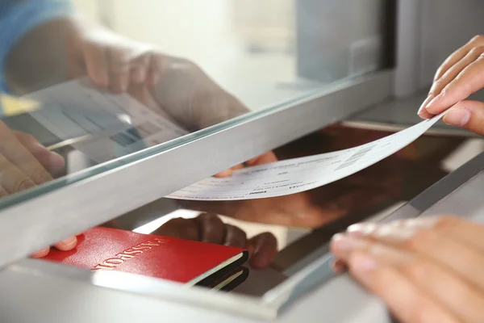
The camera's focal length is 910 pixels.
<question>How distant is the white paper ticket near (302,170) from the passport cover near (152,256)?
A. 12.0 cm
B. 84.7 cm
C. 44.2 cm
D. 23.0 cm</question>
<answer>A.</answer>
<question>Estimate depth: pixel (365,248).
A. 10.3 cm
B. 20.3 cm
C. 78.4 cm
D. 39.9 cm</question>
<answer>D.</answer>
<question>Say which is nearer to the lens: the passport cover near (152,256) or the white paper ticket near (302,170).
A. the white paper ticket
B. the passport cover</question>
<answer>B.</answer>
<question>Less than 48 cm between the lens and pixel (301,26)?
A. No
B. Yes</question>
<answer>A.</answer>
